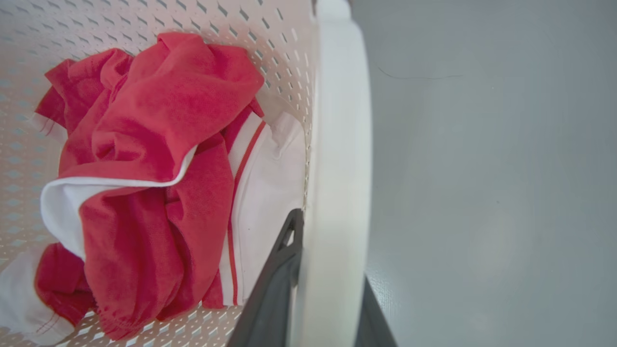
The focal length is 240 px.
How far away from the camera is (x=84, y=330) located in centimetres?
15.4

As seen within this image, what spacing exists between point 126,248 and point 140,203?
2.5 cm

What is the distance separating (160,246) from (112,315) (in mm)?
47

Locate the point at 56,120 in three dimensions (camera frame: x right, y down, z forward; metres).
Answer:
(-0.223, -0.047, 0.202)

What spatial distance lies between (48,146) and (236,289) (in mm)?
215

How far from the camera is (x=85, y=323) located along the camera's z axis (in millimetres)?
159

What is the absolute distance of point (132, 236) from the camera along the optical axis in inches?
4.98

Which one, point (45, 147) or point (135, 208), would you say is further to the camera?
point (45, 147)

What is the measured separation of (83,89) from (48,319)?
0.164 meters

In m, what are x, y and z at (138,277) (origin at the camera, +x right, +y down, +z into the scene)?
(-0.100, 0.061, 0.139)

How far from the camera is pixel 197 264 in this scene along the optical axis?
14.4cm

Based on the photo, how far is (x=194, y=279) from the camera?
0.152 m

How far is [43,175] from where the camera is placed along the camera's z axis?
20.3 centimetres

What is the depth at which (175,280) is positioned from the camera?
0.151 meters

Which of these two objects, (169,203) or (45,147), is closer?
(169,203)

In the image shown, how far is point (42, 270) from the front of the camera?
14.0 cm

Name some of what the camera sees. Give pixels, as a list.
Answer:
- grey floor [482, 192]
